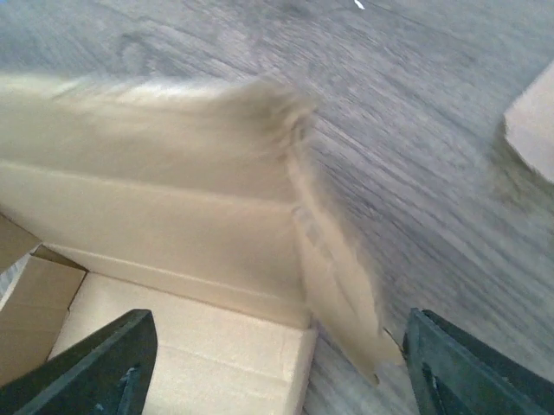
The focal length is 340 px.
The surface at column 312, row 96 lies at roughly 0.294 m from the camera.
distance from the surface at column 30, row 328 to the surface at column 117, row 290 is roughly 0.054 m
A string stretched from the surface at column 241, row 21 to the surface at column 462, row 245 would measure 0.302 m.
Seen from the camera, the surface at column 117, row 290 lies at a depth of 0.244 m.
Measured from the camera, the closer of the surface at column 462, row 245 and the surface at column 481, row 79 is the surface at column 462, row 245.
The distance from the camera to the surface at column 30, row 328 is 0.215 m.
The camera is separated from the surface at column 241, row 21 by 0.351 m.
